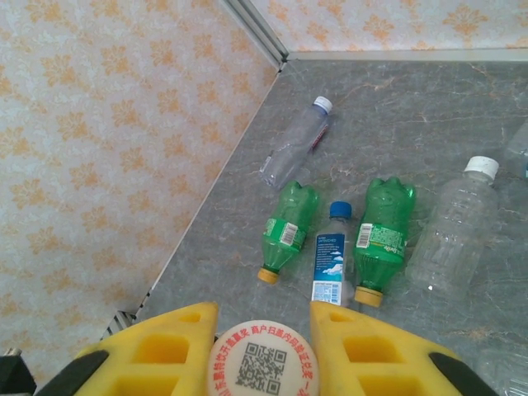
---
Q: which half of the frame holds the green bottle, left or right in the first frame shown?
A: right
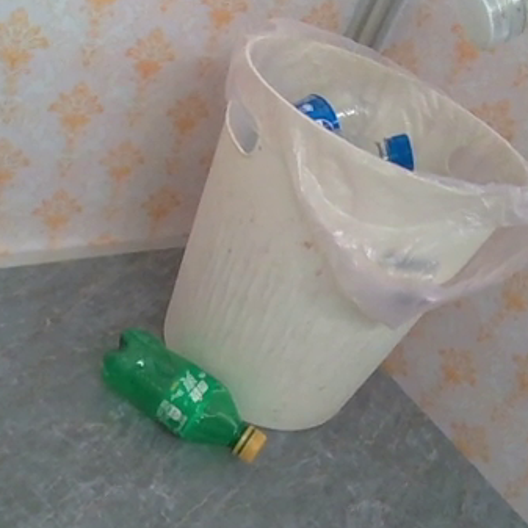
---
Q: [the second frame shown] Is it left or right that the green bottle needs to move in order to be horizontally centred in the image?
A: right
